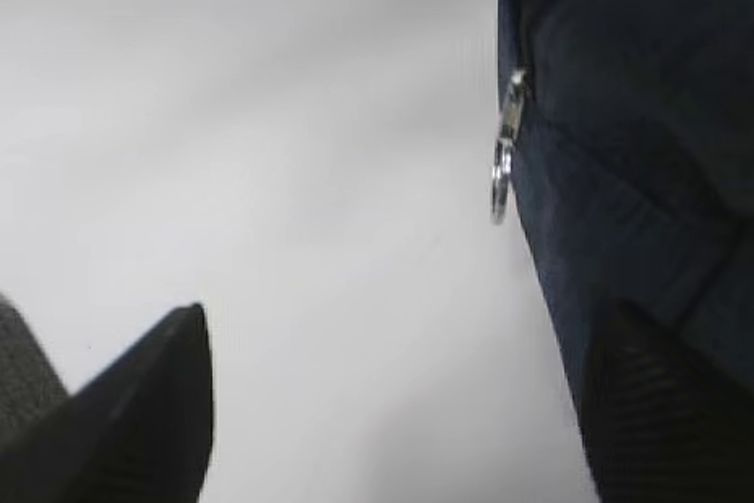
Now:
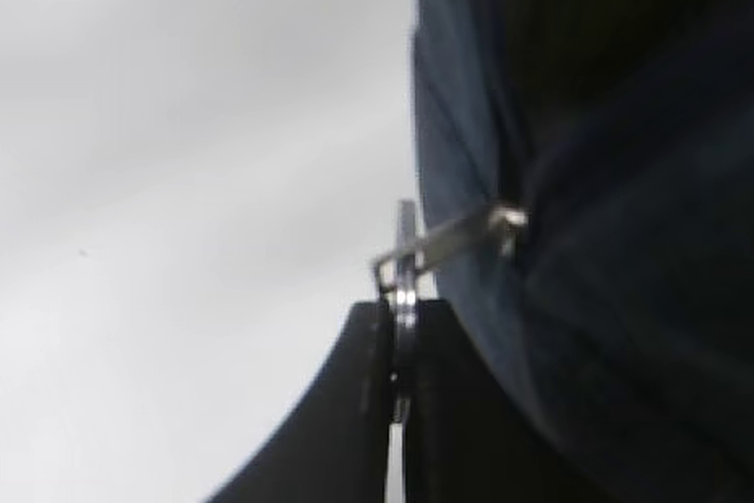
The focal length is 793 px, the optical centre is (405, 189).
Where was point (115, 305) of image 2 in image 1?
[256, 153]
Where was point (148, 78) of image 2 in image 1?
out of view
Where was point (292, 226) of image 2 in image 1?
[390, 105]
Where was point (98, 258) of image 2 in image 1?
[243, 120]
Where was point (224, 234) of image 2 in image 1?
[338, 108]
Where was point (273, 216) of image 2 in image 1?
[375, 97]
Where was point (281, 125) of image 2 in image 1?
[385, 30]
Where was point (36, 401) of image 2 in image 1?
[199, 214]
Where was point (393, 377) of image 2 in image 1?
on the gripper
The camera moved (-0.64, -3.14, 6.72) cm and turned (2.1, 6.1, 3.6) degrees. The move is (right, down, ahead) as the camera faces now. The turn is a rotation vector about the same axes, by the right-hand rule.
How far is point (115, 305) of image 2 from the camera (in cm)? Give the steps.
Match in image 1: (256, 153)
Lens distortion: small
With the camera's turn undone = (256, 153) rotated by (-2.1, -6.1, -3.6) degrees = (166, 194)
Disparity in y = 194 - 305 = -111 px
Pixels from centre = 194 - 189 = 5 px
Depth = (focal length × move down - pixels from centre × move ahead) / disparity = (793 × (-3.14) - 5 × 6.72) / (-111) = (-2490.02 - 33.6) / (-111) = -2523.62 / (-111) = 22.7 cm
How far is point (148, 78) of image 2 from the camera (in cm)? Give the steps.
Match in image 1: out of view, so can't triangulate
Estimated depth ≈ 28.0 cm
